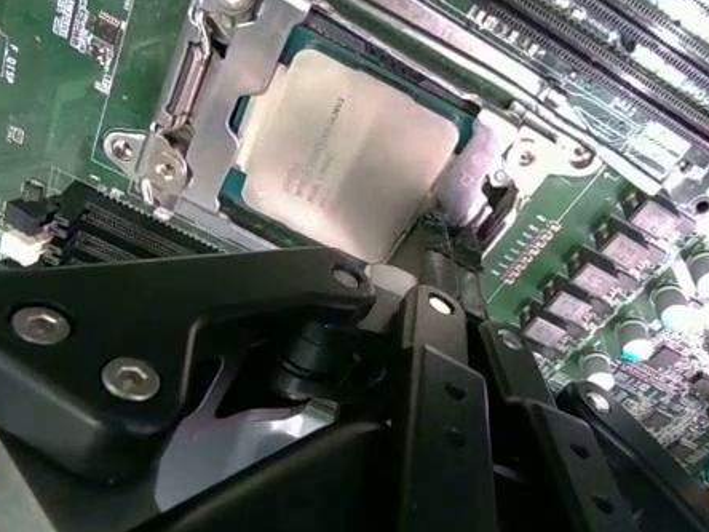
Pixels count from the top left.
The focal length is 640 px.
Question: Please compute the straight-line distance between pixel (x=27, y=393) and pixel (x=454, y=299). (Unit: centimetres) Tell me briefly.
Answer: Around 7.8 centimetres.

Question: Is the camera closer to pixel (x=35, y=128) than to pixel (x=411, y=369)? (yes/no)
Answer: no

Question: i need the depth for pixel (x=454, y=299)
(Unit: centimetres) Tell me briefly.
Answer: That's 12.4 centimetres.

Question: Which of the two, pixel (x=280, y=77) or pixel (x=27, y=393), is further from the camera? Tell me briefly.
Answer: The more distant is pixel (x=280, y=77).

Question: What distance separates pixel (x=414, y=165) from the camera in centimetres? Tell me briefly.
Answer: 14.2 centimetres, roughly.

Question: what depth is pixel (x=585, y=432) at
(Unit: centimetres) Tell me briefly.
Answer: 9.5 centimetres.

